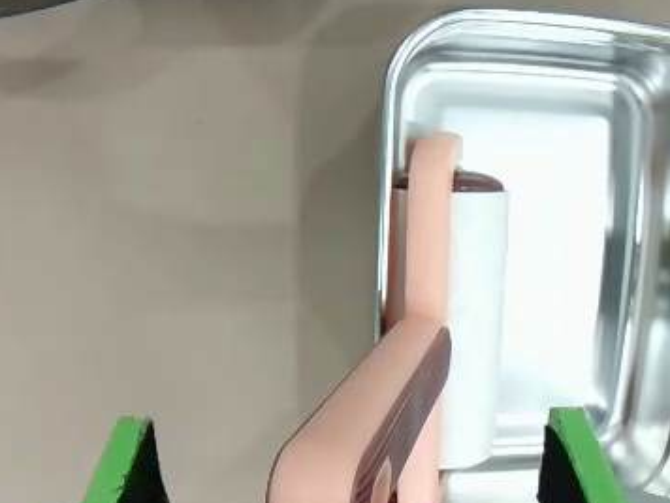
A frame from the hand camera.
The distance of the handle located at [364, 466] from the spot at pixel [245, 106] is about 16.8 cm.
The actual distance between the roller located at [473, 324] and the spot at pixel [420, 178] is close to 5.3 cm.
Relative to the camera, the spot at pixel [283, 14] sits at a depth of 25.2 cm.
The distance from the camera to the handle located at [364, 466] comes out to 12.7 cm.
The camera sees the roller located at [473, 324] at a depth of 22.4 cm.
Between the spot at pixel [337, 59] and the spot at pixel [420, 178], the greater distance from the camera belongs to the spot at pixel [337, 59].
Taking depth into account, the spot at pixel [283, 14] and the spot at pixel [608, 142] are 14.1 cm apart.
